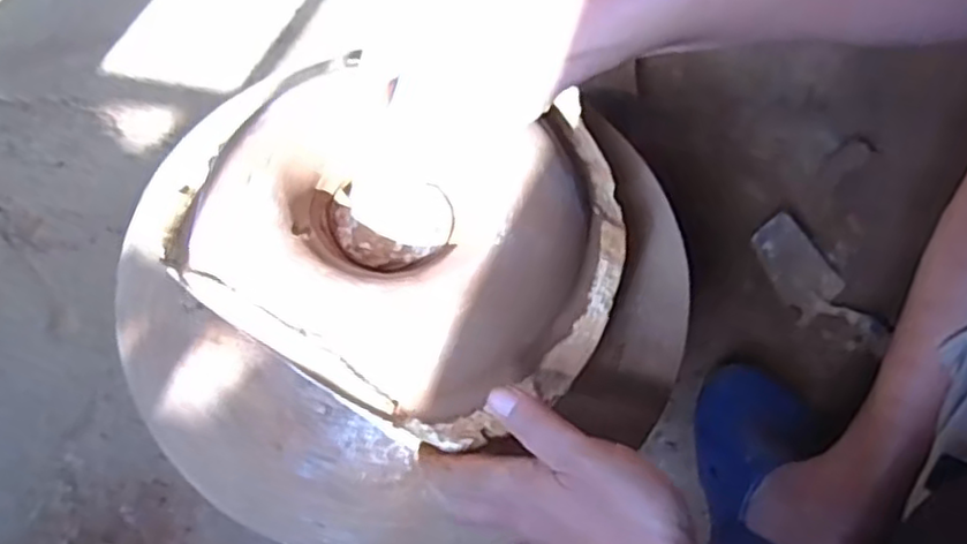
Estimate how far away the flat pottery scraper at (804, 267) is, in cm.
85.2
